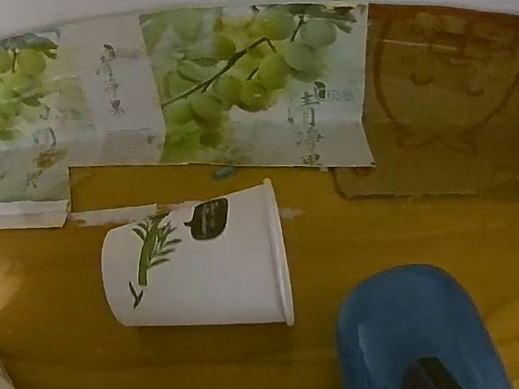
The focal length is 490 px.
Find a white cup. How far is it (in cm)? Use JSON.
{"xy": [212, 262], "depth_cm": 20.8}
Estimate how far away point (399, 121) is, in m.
0.35
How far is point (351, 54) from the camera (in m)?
0.32
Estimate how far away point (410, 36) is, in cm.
30.4
